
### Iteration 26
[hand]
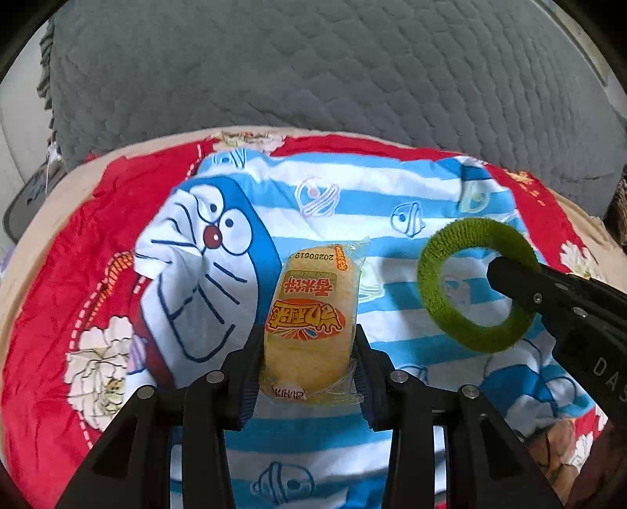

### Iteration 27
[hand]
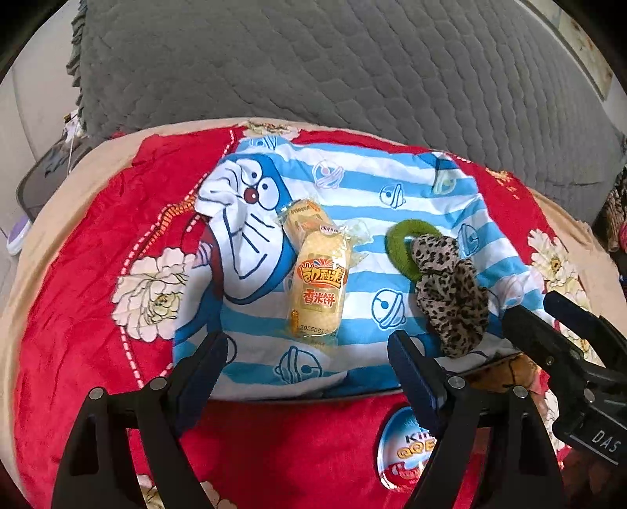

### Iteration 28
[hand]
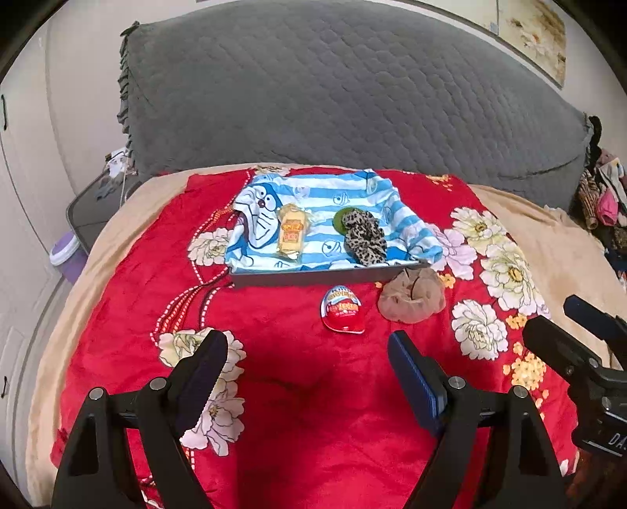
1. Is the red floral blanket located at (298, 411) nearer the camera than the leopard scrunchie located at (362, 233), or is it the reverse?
the red floral blanket
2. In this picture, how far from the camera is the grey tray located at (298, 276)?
35.0 centimeters
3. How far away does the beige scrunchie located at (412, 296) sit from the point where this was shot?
30.8 centimeters
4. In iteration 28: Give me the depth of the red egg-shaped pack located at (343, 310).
29.6 centimeters
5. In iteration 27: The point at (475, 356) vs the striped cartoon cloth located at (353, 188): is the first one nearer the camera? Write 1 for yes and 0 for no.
1
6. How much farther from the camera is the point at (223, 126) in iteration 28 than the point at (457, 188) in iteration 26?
41.0 centimeters
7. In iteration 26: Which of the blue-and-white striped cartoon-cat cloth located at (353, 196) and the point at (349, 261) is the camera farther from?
the blue-and-white striped cartoon-cat cloth located at (353, 196)
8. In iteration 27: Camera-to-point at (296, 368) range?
17.0 centimeters
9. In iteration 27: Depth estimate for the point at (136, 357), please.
15.1 centimeters
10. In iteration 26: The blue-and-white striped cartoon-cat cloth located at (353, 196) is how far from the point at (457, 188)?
10.7 centimeters
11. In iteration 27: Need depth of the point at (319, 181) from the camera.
26.1 centimeters
